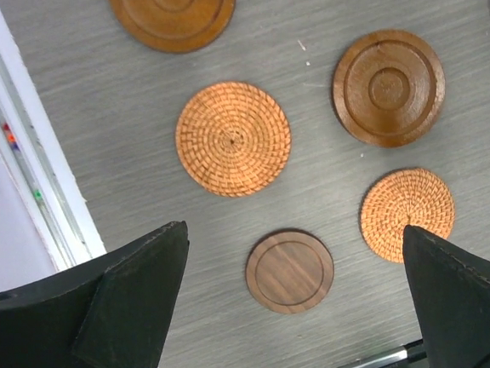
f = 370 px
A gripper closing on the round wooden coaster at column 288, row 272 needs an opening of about 8.8 centimeters.
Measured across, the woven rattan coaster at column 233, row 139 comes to 10.7 centimeters.
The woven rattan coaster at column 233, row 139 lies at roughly 34.8 centimeters from the camera.
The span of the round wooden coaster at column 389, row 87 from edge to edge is 10.8 centimeters.
